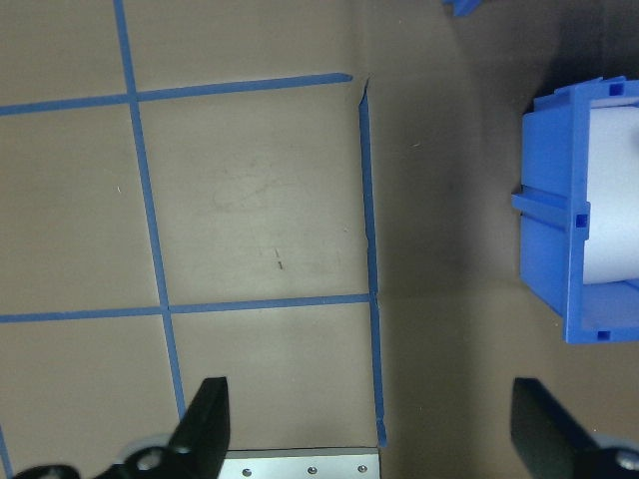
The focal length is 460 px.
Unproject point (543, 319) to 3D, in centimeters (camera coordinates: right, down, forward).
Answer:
(24.1, 8.8, 50.7)

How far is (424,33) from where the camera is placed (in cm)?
45.5

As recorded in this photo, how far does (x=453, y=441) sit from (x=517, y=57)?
16.86 inches

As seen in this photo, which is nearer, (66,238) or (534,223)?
(534,223)

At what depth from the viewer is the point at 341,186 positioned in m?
0.490

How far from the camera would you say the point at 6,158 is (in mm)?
504

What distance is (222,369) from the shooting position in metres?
0.542

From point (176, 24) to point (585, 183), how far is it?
40.7 cm

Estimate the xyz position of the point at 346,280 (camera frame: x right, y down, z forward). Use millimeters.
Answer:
(26, 45, 511)

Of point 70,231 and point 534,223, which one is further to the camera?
point 70,231

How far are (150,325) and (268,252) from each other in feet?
0.543

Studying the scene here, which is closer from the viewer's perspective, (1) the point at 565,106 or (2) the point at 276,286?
(1) the point at 565,106

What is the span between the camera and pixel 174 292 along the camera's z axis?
0.526 m

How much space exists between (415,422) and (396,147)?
0.318m

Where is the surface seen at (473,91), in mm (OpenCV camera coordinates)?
(150, -149, 463)

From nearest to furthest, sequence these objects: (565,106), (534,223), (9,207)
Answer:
(565,106)
(534,223)
(9,207)

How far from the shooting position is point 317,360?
532 mm

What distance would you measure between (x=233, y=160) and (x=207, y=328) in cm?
19.6

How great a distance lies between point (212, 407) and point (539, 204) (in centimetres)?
38.0

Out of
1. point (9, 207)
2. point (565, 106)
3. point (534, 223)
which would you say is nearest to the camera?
point (565, 106)

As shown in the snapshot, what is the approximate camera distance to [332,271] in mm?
509

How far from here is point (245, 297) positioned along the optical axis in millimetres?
522

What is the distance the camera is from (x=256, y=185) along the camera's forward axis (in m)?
0.495
